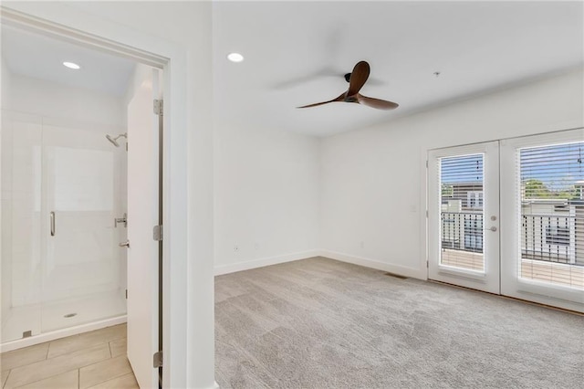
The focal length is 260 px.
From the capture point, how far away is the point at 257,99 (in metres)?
3.71

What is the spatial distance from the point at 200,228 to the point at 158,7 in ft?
4.20

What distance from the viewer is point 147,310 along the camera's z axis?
1.65 meters

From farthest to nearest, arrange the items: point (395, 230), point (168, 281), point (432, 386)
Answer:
point (395, 230) → point (432, 386) → point (168, 281)

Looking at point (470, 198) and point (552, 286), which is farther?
point (470, 198)

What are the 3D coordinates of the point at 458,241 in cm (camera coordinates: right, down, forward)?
(249, 70, 383)

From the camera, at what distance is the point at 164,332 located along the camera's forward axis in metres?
1.49

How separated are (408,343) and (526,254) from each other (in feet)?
7.23

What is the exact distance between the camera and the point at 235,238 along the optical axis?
4.72m

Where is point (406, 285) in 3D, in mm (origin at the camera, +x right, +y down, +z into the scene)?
(1737, 1377, 3893)

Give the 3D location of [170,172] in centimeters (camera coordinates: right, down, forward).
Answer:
(-69, -13, 146)

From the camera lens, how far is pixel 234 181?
4727mm

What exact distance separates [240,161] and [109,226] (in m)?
2.31

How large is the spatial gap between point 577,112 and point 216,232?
5.04m

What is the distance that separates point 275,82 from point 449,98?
2.49 metres

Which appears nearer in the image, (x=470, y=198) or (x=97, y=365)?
(x=97, y=365)

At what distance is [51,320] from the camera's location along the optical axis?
256 cm

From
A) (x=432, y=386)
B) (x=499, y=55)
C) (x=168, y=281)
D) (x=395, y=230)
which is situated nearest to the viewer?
(x=168, y=281)

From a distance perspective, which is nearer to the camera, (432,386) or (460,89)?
(432,386)

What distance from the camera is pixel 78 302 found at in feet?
9.56

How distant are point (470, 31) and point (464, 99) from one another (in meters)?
1.71

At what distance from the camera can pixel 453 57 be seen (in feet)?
8.59

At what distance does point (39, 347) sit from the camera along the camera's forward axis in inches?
89.4
